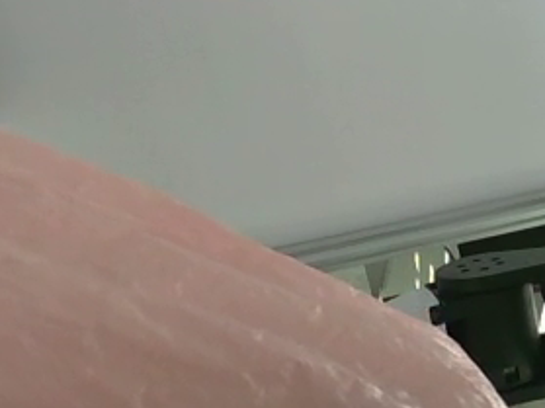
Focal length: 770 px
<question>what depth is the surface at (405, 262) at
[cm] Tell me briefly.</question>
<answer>That's 95.0 cm.</answer>
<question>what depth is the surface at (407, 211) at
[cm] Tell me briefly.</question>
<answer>That's 90.9 cm.</answer>
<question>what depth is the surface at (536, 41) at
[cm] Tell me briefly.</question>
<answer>That's 75.0 cm.</answer>
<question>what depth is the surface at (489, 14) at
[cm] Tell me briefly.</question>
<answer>That's 71.9 cm.</answer>
